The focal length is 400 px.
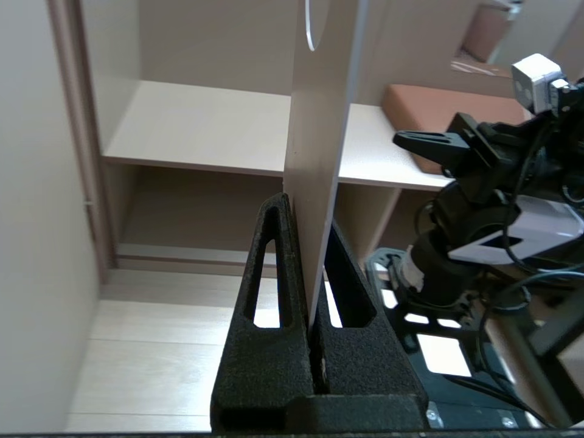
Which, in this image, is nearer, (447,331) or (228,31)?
(447,331)

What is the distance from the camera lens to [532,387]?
3.500 feet

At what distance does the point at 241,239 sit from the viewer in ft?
4.178

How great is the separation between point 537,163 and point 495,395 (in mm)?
260

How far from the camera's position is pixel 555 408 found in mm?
998

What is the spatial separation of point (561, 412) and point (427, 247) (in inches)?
31.26

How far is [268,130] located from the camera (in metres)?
1.174

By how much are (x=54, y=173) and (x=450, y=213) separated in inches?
26.67

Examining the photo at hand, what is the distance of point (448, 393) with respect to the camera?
1.482 feet

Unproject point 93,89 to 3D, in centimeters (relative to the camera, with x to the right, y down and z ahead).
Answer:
(-42.4, -27.6, 81.4)

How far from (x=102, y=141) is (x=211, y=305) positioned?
539 mm

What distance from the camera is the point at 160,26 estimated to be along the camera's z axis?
119.8 centimetres

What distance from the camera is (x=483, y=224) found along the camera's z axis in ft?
1.401

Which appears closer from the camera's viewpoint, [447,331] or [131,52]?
[447,331]

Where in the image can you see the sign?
[317, 140]

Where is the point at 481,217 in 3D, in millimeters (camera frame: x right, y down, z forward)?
(191, -1, 423)

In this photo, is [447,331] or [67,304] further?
[67,304]

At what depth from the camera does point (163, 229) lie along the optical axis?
4.079ft
